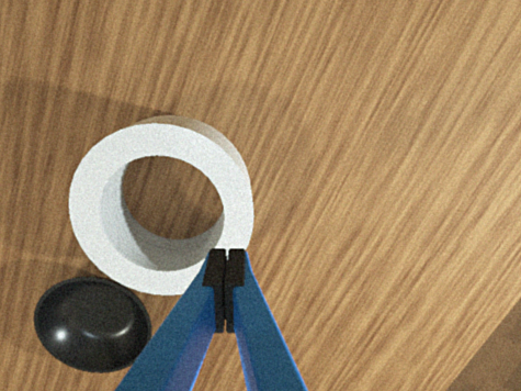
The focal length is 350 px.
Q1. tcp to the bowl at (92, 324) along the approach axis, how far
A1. Around 4.0 in to go.

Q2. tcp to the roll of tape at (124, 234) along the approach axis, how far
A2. Around 3.1 in to go.

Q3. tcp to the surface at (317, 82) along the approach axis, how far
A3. Around 4.2 in to go.

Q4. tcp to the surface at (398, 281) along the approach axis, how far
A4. Around 4.4 in to go.

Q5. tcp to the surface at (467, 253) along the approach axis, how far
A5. Around 4.5 in to go.

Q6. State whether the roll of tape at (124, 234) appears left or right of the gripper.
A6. Easy: left.

